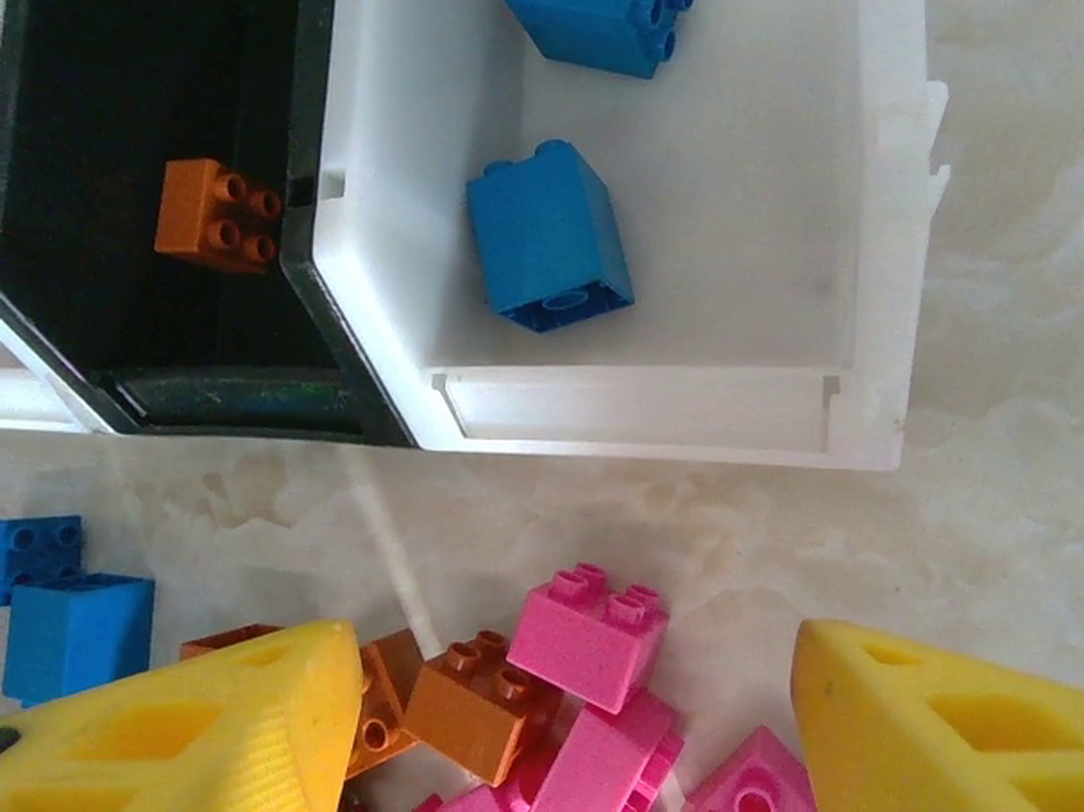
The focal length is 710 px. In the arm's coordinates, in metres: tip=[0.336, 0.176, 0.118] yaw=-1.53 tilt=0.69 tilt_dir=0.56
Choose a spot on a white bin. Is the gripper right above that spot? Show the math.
White bin: pixel (877, 276)
Spot straight below the gripper: (723, 569)
Error right in the image ~ 0.040 m
Error up in the image ~ 0.058 m
Image right, in the arm's axes = (cos(yaw), sin(yaw)) = (cos(-1.53), sin(-1.53)) = (0.041, -0.999)
Image up, in the arm's axes = (-sin(yaw), cos(yaw)) = (0.999, 0.041)
Move = error right * image right + error up * image up = 0.040 * (0.041, -0.999) + 0.058 * (0.999, 0.041) = (0.060, -0.038) m
Goal = tip + move = (0.336, 0.176) + (0.060, -0.038) = (0.396, 0.138) m
Length of the move = sqrt(0.060**2 + (-0.038)**2) = 0.071 m
Lined up (within 0.02 m)? 0.071 >= 0.02, so no
